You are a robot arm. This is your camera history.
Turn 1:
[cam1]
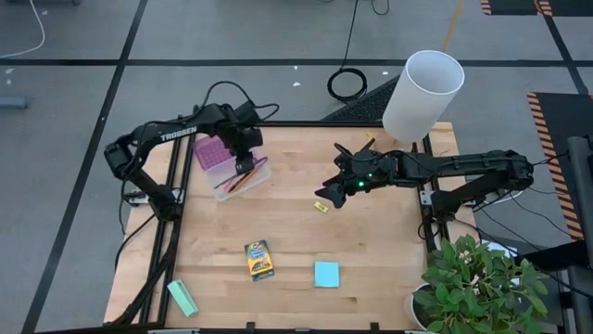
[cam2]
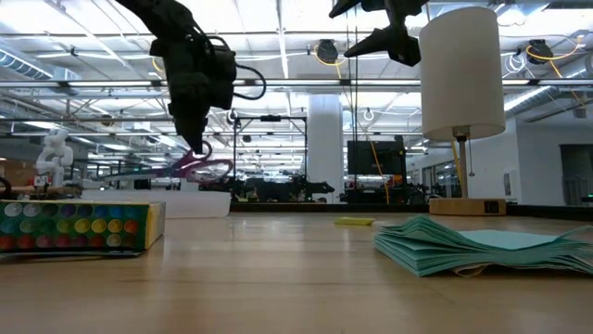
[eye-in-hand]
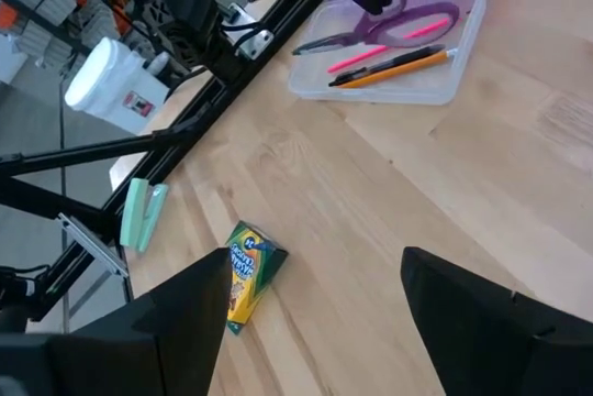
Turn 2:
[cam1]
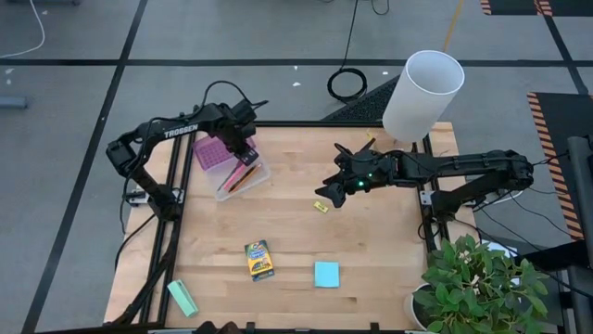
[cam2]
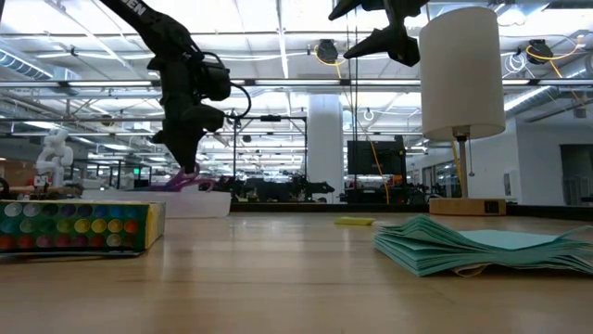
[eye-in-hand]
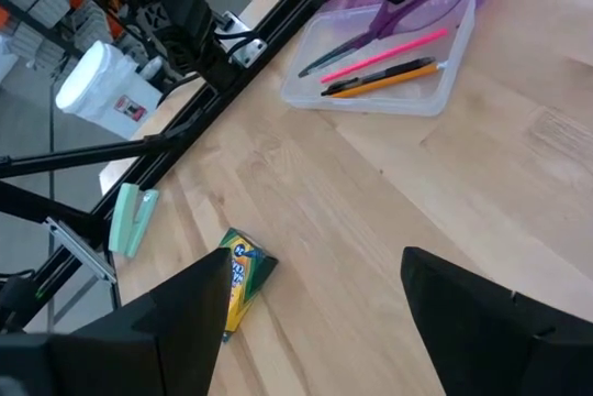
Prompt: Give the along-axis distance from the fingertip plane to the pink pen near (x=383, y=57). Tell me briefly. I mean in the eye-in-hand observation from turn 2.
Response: About 37.1 cm, forward only.

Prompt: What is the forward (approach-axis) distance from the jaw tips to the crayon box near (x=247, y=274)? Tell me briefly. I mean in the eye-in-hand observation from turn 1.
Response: Approx. 25.2 cm.

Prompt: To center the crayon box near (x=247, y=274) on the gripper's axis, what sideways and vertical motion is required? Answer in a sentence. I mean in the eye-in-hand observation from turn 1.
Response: Go 4.9 cm to the left and 16.5 cm down.

